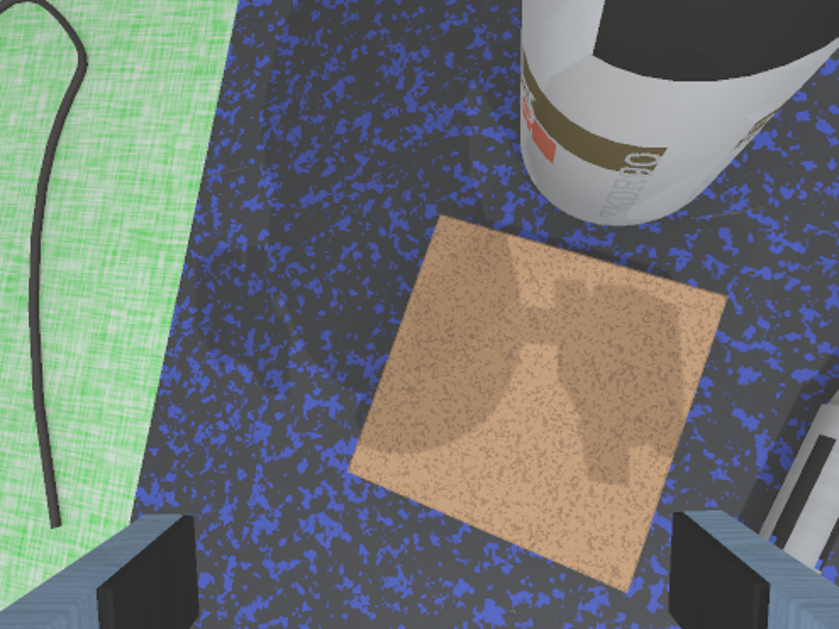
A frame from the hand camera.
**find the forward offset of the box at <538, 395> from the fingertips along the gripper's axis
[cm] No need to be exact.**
Around 5 cm.

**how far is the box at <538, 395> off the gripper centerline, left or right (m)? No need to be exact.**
0.03 m to the right.

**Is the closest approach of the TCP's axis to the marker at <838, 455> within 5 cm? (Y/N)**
N.

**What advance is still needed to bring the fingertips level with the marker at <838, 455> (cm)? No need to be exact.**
Around 4 cm.

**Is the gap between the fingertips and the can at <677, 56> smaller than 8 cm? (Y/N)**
N.

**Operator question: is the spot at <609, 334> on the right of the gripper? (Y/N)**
Y.

